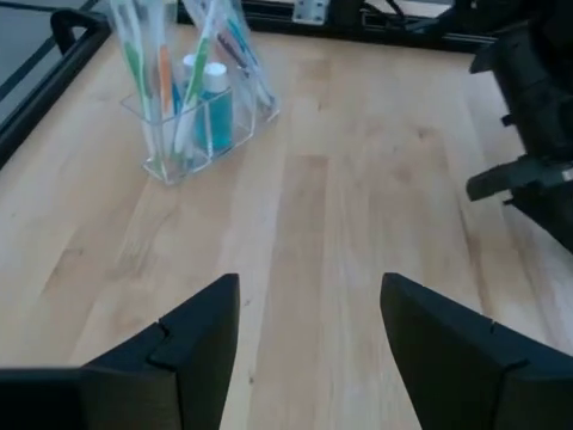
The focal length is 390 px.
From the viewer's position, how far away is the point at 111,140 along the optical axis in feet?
1.44

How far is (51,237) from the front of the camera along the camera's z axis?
13.69 inches

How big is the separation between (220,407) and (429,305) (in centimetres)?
5.1

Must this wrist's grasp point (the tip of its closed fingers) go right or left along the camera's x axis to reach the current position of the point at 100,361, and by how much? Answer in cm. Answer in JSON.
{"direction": "left", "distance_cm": 3.6}

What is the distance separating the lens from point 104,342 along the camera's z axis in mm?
291

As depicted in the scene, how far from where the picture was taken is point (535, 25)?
12.80 inches

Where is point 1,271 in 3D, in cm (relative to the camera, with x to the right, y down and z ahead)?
(-24.6, 4.9, 32.1)

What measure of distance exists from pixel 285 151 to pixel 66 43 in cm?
41.2

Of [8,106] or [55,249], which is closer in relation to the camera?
[55,249]

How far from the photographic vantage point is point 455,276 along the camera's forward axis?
1.166 feet

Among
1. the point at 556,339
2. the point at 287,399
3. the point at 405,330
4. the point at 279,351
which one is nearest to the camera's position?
the point at 405,330

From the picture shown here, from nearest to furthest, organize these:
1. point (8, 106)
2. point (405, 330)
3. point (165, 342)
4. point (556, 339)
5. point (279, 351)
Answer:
point (165, 342), point (405, 330), point (279, 351), point (556, 339), point (8, 106)

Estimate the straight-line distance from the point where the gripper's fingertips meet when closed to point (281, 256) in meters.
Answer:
0.25

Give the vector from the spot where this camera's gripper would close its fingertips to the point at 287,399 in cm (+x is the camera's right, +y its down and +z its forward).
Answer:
(-0.6, 11.3, 16.7)

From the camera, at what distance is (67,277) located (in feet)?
1.06

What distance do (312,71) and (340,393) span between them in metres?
0.44

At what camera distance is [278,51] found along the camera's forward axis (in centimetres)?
58.8

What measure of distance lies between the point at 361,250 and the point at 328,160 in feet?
0.40

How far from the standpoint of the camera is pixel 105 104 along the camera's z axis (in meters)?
0.48

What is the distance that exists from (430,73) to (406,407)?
18.75 inches

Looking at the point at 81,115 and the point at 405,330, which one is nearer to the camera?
the point at 405,330

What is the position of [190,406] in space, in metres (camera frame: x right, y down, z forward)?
(-0.016, 0.033, 0.065)

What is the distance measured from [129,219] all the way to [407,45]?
50.9 cm

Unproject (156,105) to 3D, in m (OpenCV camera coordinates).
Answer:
(-0.119, -0.100, 0.351)

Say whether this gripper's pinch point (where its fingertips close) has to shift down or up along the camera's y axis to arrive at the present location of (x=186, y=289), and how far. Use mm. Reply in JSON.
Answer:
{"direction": "down", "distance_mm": 43}

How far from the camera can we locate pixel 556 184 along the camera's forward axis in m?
0.32

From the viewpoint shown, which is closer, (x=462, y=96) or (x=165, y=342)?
(x=165, y=342)
